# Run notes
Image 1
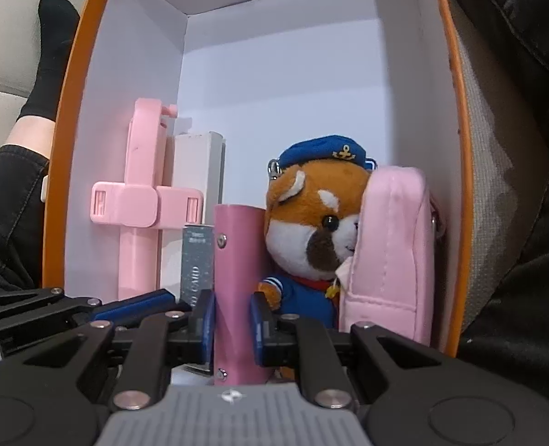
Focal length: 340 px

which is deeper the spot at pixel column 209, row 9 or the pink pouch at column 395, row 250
It would be the spot at pixel column 209, row 9.

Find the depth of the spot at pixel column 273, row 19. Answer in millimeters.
Somewhere near 240 millimetres.

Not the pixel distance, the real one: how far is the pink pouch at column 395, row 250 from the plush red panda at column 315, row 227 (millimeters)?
Best guess: 39 millimetres.

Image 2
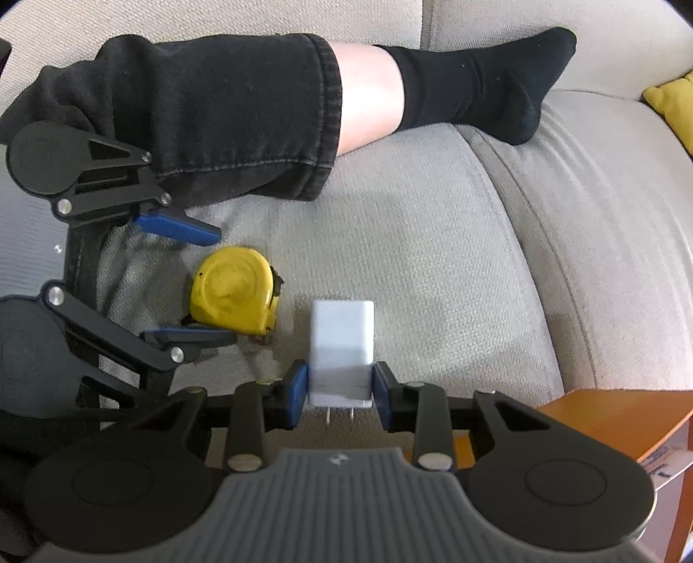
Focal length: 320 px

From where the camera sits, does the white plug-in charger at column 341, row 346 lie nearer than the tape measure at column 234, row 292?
yes

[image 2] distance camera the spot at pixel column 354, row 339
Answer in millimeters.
138 millimetres.

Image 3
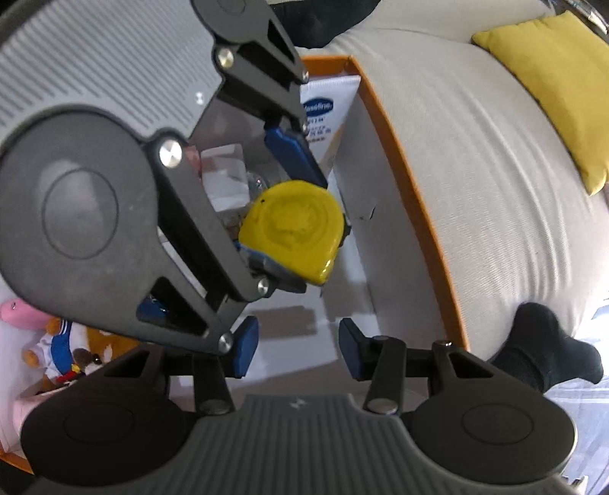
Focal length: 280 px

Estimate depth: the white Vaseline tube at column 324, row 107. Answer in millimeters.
It's roughly 197 millimetres from the lens.

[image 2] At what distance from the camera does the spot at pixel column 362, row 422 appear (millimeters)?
The spot at pixel column 362, row 422 sits about 174 millimetres away.

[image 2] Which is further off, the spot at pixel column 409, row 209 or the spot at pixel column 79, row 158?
The spot at pixel column 409, row 209 is more distant.

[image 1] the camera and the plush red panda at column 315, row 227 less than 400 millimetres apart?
yes

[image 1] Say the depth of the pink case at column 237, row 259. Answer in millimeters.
The pink case at column 237, row 259 sits about 133 millimetres away.

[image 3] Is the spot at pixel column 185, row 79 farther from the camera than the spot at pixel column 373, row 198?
no

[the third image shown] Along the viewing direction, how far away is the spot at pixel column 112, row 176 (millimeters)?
I'd estimate 68 millimetres.

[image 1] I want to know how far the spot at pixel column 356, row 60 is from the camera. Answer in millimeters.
Roughly 213 millimetres from the viewpoint.

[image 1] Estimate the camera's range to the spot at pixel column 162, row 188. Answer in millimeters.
It's roughly 216 millimetres from the lens.

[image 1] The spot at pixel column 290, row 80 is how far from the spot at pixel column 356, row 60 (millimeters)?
roughly 51 millimetres

